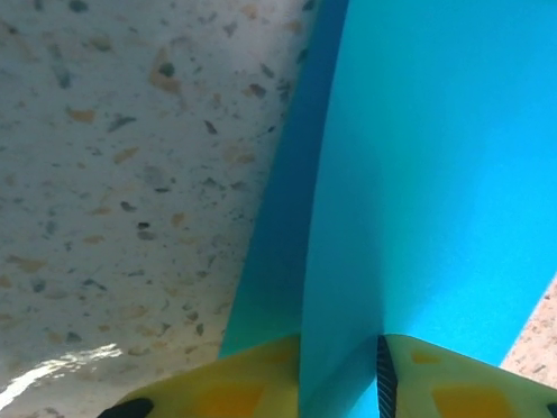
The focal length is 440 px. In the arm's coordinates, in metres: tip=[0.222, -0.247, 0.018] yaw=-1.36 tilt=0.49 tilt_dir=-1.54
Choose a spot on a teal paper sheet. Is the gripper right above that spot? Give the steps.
Teal paper sheet: at (509, 50)
Going straight down, the gripper lands at: (349, 353)
Offset right in the image: about 0.036 m
Offset up in the image: about 0.059 m
Image right, in the arm's axes = (cos(yaw), sin(yaw)) = (cos(-1.36), sin(-1.36)) = (0.209, -0.978)
Image up, in the arm's axes = (-sin(yaw), cos(yaw)) = (0.978, 0.209)
Move = offset right * image right + offset up * image up = 0.036 * (0.209, -0.978) + 0.059 * (0.978, 0.209) = (0.065, -0.023) m
New position = tip + move = (0.222, -0.247) + (0.065, -0.023) = (0.287, -0.270) m
Length of the move = sqrt(0.065^2 + (-0.023)^2) = 0.069 m
Lined up (within 0.02 m)? 0.069 >= 0.02, so no
